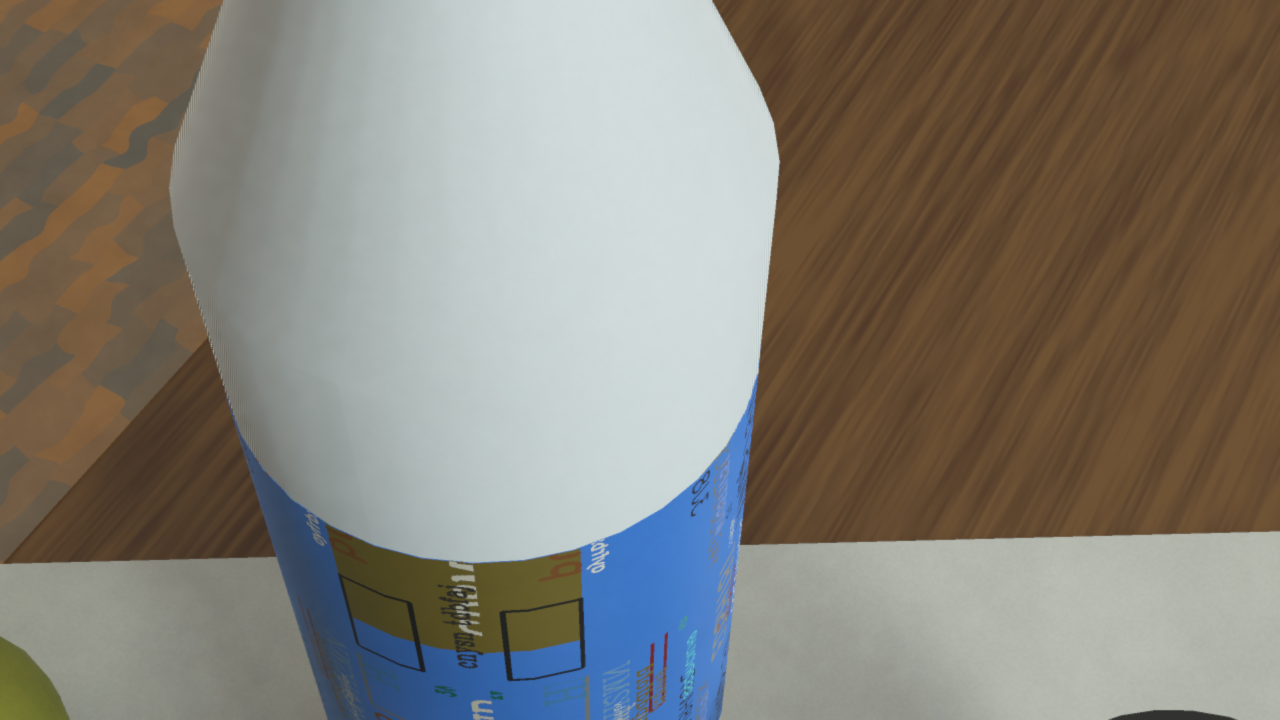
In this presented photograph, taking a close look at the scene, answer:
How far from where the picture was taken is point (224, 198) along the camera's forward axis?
0.20 m

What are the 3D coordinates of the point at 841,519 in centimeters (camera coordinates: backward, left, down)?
(-40.7, -4.7, 3.7)

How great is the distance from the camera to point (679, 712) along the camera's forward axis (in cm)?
29.3

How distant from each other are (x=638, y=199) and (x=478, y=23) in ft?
0.09

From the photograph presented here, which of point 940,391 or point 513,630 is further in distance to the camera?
point 940,391

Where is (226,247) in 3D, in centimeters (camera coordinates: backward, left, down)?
(-20.2, 4.7, -1.3)

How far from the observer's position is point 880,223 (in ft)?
1.51

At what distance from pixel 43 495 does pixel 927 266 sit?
121.4cm

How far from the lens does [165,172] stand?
1727 mm

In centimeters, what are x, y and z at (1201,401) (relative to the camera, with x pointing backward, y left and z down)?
(-42.8, -13.6, 1.0)

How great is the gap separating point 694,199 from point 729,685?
20.3 centimetres

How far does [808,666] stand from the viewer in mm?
384

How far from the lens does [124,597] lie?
1.289ft

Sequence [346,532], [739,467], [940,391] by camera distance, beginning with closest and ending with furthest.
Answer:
[346,532] < [739,467] < [940,391]

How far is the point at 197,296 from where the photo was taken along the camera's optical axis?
0.707 feet

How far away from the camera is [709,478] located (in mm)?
240

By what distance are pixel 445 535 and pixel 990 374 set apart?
0.24 metres

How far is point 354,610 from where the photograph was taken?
24.9 centimetres

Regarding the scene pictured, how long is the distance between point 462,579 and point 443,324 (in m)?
0.05

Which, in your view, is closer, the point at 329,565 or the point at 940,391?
the point at 329,565

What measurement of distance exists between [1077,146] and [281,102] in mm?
331

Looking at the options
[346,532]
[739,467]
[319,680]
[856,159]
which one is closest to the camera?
[346,532]
